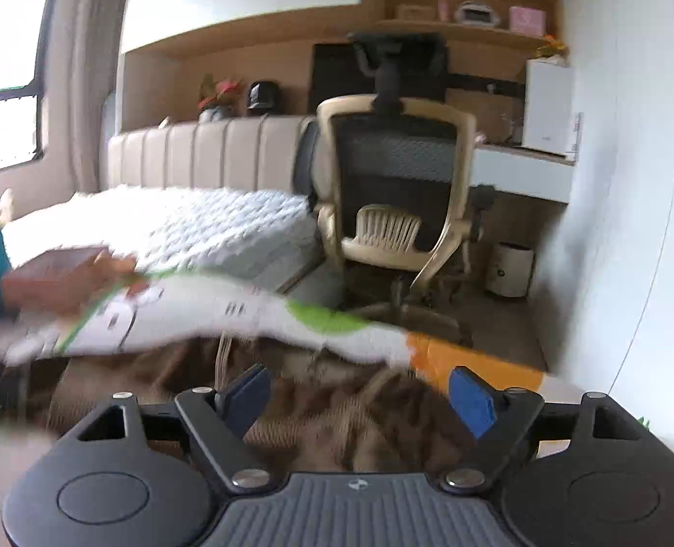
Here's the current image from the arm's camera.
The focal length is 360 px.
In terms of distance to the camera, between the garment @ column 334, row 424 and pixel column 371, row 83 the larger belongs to pixel column 371, row 83.
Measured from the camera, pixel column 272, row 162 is 1.482 m away.
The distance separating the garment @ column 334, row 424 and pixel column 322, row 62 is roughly 1.834 m.
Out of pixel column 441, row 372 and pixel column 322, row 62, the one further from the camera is pixel column 322, row 62.
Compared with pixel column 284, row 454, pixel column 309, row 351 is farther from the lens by 0.155 m.
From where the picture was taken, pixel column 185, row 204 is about 1.323 m away.
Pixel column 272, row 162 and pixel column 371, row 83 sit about 0.645 m from each other.
